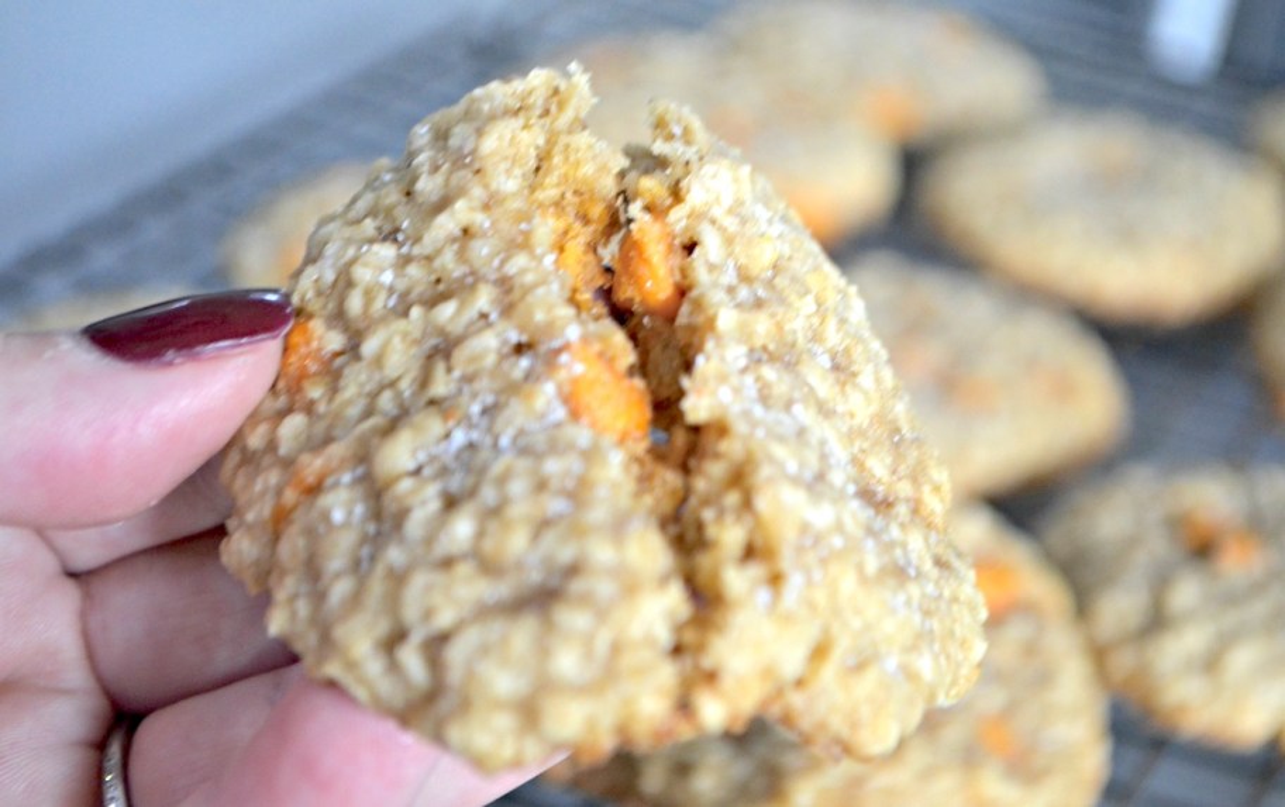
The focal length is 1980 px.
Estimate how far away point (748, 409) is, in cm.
15.6
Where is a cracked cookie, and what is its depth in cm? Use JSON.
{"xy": [595, 454], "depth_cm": 15.3}
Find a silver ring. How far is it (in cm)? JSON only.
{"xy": [116, 764], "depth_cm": 18.7}
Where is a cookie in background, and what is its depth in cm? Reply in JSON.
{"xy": [994, 373], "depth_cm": 29.2}
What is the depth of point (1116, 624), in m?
0.251
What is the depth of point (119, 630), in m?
0.201
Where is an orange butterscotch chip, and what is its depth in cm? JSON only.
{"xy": [647, 269], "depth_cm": 16.5}
